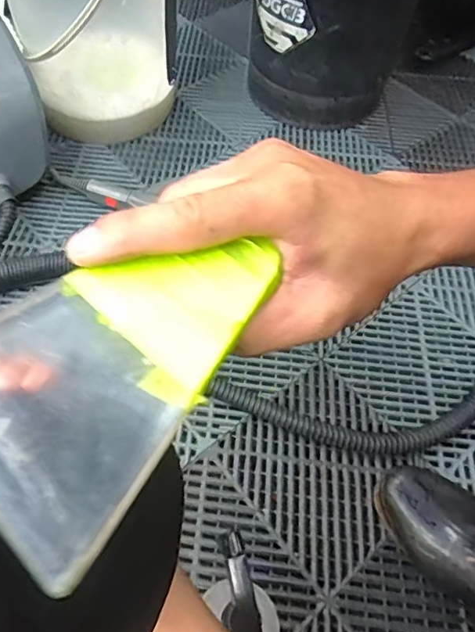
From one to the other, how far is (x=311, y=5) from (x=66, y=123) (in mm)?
446

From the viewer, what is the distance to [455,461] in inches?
27.07

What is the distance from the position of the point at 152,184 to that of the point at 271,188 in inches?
28.43

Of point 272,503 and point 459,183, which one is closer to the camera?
point 459,183

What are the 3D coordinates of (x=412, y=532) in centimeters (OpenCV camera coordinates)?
(18.2, 22.6, 61.0)

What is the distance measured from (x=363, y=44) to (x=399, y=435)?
2.088 ft

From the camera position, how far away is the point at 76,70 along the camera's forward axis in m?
0.786

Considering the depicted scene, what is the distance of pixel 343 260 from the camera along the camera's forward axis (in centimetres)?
22.1

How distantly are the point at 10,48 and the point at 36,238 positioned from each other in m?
0.281

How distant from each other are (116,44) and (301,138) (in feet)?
1.224

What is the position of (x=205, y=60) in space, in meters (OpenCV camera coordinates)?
(-0.066, -0.526, 1.058)

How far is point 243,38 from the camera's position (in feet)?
3.510

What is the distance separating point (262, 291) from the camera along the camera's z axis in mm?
209

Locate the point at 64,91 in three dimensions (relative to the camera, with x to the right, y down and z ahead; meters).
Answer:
(-0.280, -0.363, 0.820)

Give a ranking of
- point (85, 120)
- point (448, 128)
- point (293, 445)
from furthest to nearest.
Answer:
point (448, 128)
point (85, 120)
point (293, 445)

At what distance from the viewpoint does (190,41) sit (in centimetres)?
107.0

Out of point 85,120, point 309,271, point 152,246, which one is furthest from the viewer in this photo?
point 85,120

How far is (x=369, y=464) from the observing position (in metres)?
0.675

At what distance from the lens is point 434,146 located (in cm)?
97.0

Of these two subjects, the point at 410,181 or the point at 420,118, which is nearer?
the point at 410,181

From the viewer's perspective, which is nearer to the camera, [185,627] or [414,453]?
[185,627]

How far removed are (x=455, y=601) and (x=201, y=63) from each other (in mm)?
970

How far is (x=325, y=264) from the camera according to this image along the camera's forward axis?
221mm
